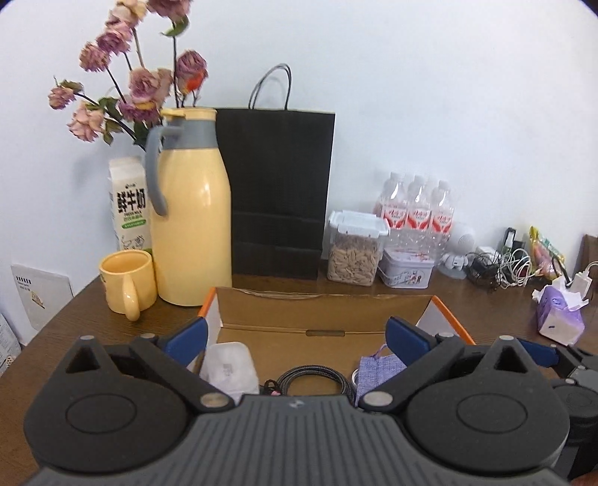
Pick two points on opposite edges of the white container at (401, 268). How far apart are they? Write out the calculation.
True size ≈ 7.8 cm
Edges: (402, 288), (409, 252)
Apparent size = √((409 − 402)² + (288 − 252)²) = 37 px
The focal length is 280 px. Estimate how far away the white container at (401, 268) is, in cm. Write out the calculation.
Depth = focal length × true size / apparent size = 280 × 7.8 / 37 = 59.0 cm
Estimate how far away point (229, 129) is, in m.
0.485
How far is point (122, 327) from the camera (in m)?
0.357
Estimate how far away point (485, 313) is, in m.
0.479
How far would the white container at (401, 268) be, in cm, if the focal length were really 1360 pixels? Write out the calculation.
Depth = focal length × true size / apparent size = 1360 × 7.8 / 37 = 286.7 cm
